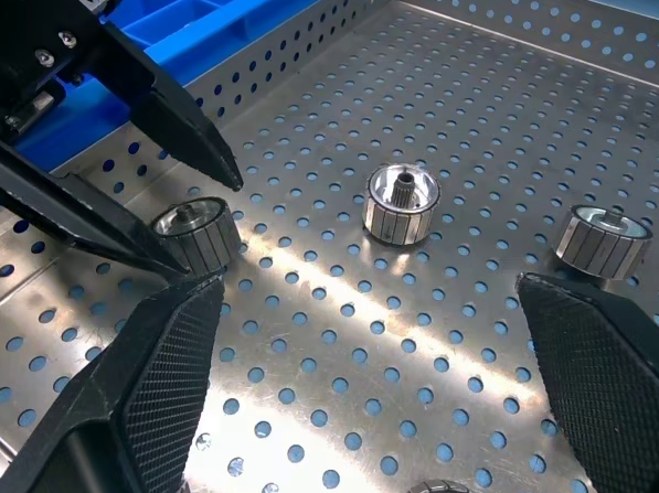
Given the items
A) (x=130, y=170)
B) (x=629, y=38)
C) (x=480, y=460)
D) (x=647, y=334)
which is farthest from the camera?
(x=629, y=38)

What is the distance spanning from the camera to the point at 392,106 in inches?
11.90

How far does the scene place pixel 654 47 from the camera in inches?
12.76

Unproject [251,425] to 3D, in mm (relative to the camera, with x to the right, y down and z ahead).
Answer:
(-31, 71, 174)

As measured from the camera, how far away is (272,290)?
0.21 meters

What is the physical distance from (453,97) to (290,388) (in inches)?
9.30

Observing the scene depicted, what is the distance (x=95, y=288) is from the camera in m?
0.20

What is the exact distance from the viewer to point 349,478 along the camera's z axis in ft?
0.54

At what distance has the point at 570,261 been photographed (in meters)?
0.22

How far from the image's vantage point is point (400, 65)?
334 millimetres

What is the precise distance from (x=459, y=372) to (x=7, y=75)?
0.20m

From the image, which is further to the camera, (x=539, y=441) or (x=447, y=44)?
(x=447, y=44)

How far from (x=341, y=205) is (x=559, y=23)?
0.26m

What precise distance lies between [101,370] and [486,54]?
0.37 metres

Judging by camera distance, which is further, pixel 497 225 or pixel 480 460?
pixel 497 225

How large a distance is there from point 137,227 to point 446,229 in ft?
0.52

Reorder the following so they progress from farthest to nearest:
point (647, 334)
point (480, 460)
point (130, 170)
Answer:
point (130, 170)
point (480, 460)
point (647, 334)

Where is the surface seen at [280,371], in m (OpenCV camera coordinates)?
(-0.021, 0.053, 0.188)

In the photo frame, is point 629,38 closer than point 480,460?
No

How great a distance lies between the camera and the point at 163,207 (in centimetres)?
23.4

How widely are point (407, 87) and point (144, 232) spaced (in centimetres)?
22.8

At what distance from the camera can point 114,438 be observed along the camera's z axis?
5.7 centimetres

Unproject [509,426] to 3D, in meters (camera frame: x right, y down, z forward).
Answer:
(0.073, 0.074, 0.180)
